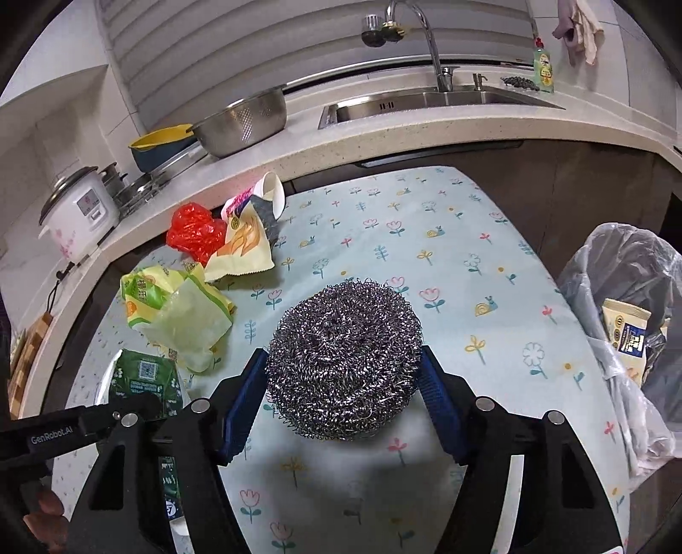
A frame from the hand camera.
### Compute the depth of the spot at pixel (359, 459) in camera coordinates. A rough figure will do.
13 cm.

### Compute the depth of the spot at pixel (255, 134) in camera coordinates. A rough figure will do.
50 cm.

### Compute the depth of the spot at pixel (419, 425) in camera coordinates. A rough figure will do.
13 cm.

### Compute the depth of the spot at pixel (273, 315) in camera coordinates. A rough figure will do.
22 cm.

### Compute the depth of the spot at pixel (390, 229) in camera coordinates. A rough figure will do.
26 cm.

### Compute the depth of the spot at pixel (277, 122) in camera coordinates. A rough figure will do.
52 cm.

